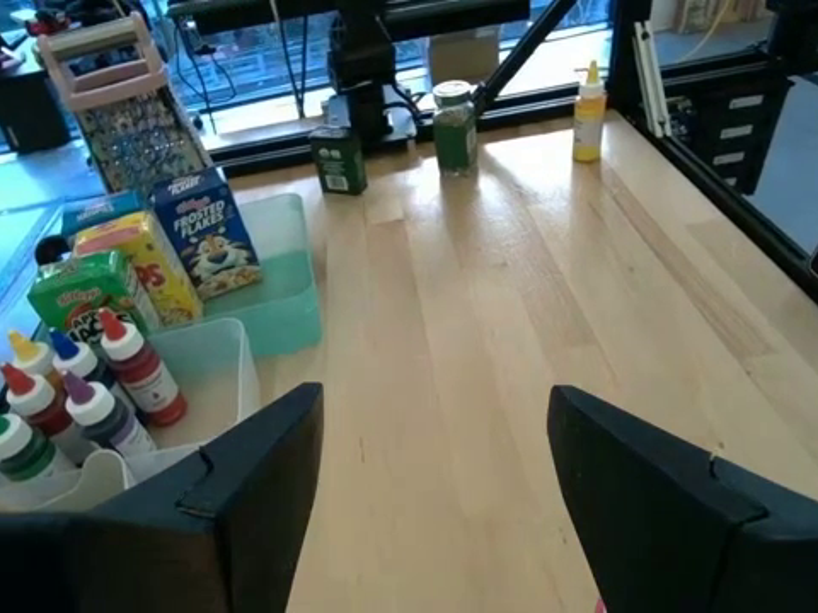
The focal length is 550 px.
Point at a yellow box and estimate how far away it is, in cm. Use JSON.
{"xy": [130, 235], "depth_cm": 47.4}
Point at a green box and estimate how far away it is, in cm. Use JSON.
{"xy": [84, 283], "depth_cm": 44.3}
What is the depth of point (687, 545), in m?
0.06
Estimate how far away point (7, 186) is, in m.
2.98
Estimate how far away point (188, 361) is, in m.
0.48
